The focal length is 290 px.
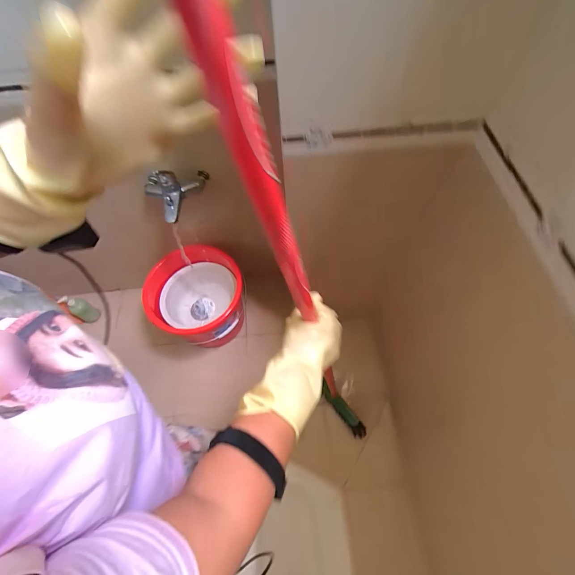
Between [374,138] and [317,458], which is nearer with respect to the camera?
[374,138]

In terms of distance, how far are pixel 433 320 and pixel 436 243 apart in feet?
0.819

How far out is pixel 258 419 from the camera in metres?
0.334

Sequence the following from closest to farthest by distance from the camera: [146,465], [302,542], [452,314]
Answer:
[146,465] → [452,314] → [302,542]

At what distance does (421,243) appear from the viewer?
63.9cm

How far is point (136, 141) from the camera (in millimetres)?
233

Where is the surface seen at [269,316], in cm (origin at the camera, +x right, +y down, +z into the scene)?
(-7.9, 12.7, 128.8)

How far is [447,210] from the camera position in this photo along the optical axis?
57.6cm

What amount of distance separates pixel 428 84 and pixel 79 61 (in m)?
0.389

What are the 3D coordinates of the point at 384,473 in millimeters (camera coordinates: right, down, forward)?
(346, 661, 1045)

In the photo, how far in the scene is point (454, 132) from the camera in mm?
499

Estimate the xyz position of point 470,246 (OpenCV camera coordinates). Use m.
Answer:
(0.392, -0.088, 0.629)

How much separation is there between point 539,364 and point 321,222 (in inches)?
23.76

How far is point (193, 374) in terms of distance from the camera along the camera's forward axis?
128.3 cm

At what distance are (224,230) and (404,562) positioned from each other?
4.230 ft

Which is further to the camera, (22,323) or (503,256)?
(503,256)

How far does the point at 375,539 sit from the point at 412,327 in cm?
76.1

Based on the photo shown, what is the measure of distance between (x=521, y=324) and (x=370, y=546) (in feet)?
2.921

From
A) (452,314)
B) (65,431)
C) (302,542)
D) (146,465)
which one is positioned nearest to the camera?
(65,431)

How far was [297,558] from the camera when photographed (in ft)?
3.448

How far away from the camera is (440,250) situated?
645 millimetres

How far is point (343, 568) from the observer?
0.995 meters

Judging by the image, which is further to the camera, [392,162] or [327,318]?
[392,162]
